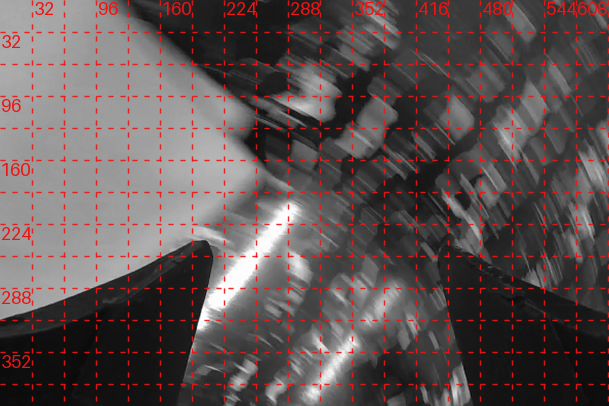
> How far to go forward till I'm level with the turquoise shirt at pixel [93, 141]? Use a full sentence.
The remaining forward travel before the fingers are even with the turquoise shirt at pixel [93, 141] is 12 cm.
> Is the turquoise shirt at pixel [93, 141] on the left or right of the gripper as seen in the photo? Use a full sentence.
To center on the turquoise shirt at pixel [93, 141], the arm must translate left.
